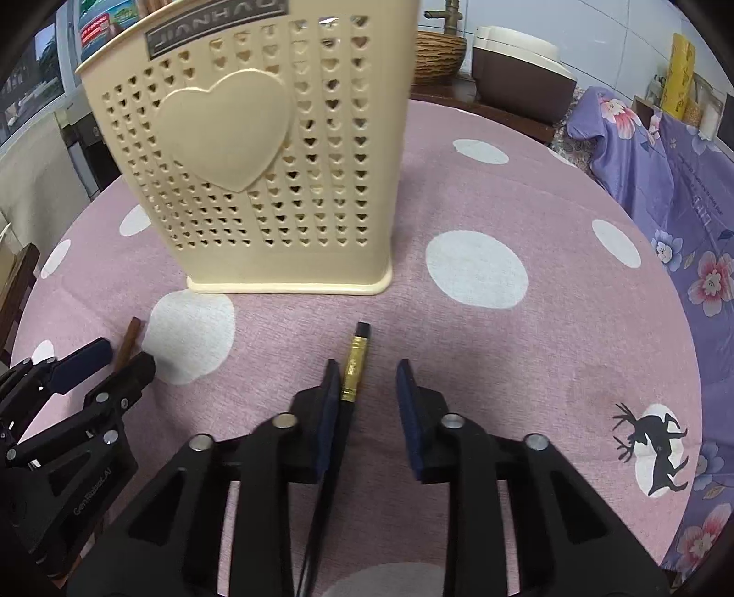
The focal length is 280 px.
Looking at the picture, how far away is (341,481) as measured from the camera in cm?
9.7

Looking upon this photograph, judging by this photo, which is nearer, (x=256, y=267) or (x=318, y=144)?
(x=318, y=144)

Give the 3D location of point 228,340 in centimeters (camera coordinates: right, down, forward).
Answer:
(-7.5, 2.3, 13.8)

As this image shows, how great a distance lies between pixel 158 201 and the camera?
0.333ft

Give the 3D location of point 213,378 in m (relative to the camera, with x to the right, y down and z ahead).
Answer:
(-0.079, 0.042, 0.125)

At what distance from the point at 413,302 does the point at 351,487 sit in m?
0.099

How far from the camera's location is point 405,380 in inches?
4.05

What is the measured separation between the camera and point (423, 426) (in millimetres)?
77

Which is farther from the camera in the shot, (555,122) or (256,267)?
(555,122)

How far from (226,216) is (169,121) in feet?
0.173

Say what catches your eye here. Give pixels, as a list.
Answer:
- gold band (351, 372)

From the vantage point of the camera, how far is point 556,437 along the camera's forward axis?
0.344ft

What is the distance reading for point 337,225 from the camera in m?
0.120

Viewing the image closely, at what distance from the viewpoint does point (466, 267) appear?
17.0 centimetres

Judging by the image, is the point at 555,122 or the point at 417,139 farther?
the point at 555,122

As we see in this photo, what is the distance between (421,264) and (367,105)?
109 mm

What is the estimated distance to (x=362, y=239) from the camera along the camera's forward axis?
12.9cm

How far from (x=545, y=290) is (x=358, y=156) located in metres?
0.145
